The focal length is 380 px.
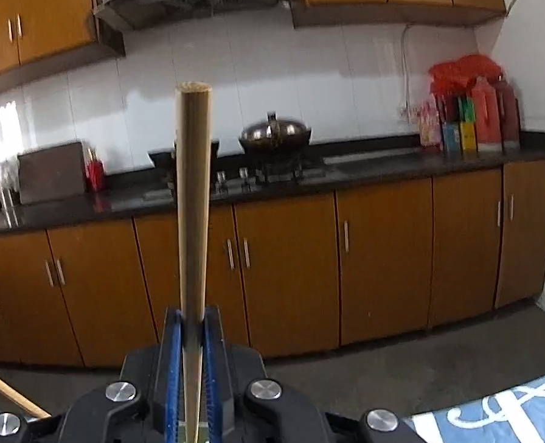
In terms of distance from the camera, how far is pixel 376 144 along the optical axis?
1.883m

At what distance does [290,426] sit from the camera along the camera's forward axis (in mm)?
68

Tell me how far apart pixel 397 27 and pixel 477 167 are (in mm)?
910

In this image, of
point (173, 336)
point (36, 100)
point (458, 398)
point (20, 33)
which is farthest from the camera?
point (36, 100)

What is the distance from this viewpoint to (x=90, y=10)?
1.296 m

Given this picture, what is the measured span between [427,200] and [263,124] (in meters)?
0.729

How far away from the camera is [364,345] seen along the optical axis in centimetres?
158.2

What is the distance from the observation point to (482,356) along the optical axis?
4.386ft

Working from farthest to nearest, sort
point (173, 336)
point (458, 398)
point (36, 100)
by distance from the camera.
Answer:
point (36, 100), point (458, 398), point (173, 336)

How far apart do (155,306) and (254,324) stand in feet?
1.321

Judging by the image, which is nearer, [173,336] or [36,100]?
[173,336]

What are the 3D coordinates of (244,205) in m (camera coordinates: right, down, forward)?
(-0.099, -0.058, 1.347)

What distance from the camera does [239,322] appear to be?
1.455m

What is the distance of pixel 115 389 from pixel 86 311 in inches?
60.96

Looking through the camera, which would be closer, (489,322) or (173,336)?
(173,336)

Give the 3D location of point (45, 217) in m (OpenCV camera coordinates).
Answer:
(-0.938, -0.018, 1.360)

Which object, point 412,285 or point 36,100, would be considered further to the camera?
point 36,100

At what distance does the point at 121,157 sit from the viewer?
1.809 meters

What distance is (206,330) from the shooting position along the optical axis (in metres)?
0.105

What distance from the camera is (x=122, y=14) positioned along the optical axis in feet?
4.519

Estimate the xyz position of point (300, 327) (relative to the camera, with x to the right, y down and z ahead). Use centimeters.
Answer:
(12.4, 42.3, 148.4)

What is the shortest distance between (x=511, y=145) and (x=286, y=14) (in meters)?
1.306

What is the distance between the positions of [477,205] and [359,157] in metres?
0.665
